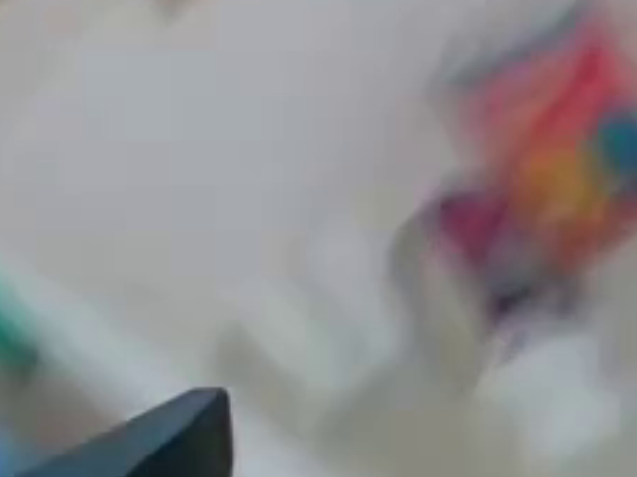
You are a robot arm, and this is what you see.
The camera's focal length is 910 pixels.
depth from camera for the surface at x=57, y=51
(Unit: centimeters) 31.9 centimeters
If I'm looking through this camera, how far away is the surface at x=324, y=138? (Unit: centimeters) 43.0 centimeters
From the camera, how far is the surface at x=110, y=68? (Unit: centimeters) 33.5 centimeters
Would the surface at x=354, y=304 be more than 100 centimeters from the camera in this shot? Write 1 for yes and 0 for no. 0
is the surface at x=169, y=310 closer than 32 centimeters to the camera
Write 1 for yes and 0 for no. 0
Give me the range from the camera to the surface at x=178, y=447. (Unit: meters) 0.092 meters
